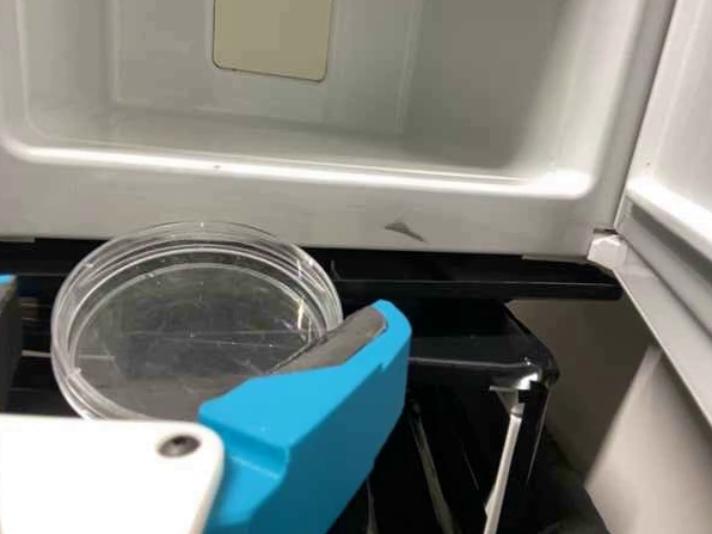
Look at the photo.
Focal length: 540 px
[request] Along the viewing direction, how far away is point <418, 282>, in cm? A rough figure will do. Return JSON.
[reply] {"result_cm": 26}
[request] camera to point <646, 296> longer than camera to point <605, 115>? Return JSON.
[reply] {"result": false}
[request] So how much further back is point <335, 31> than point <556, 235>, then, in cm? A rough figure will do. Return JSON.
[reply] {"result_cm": 19}
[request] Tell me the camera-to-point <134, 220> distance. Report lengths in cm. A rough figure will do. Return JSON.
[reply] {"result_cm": 22}
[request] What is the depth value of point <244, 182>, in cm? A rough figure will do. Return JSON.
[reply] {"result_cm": 23}
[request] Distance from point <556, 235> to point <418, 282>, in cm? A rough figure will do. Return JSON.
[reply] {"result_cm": 8}
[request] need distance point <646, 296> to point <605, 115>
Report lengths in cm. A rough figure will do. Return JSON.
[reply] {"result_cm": 11}
